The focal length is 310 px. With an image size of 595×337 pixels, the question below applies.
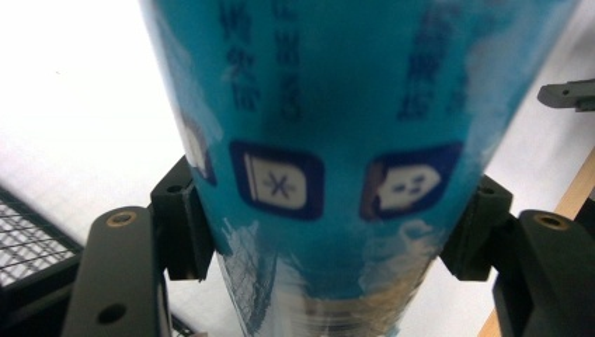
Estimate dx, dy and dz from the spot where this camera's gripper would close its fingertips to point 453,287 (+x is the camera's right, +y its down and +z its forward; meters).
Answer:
(0.108, 0.088, 0.118)

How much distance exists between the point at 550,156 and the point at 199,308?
0.30m

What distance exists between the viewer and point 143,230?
0.229 feet

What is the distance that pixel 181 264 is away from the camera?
0.08 m

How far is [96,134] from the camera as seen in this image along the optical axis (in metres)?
0.22

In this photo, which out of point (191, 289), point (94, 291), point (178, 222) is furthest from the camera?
point (191, 289)

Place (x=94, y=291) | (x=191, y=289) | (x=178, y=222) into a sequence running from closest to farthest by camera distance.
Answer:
1. (x=94, y=291)
2. (x=178, y=222)
3. (x=191, y=289)

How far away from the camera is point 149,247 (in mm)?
65

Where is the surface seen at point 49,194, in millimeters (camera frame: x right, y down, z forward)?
(-179, 19, 218)

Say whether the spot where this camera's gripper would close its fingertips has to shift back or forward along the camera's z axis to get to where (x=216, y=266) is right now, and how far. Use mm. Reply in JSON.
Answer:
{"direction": "forward", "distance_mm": 108}

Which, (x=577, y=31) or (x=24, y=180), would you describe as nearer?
(x=24, y=180)

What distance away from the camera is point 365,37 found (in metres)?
0.04

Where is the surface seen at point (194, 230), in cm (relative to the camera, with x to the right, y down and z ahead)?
(-2.7, 1.6, 8.0)

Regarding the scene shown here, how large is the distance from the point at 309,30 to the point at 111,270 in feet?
0.19

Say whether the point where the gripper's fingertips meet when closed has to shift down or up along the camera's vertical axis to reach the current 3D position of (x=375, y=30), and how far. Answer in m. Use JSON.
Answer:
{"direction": "up", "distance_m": 0.018}

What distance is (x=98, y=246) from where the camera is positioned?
6.5 centimetres

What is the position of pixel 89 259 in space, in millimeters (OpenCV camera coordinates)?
(-42, 18, 61)

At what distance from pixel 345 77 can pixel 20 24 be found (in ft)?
1.00

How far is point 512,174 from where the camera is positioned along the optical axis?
0.787 ft

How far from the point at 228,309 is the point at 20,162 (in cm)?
18.4

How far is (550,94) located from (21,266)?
0.37m

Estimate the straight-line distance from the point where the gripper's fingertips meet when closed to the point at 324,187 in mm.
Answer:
63

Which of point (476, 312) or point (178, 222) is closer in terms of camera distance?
point (178, 222)

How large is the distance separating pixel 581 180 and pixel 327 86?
307 mm

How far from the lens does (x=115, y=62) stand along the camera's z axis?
231mm

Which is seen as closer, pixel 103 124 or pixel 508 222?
pixel 508 222

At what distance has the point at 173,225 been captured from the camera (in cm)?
7.9
